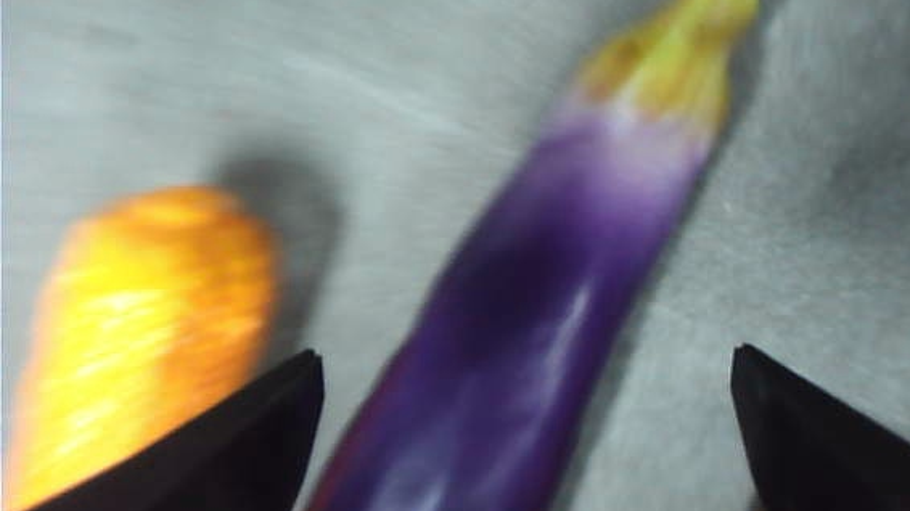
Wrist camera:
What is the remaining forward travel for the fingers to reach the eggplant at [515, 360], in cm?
0.8 cm ahead.

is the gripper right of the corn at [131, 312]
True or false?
true

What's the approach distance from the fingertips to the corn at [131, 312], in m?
I'd say 0.033 m.

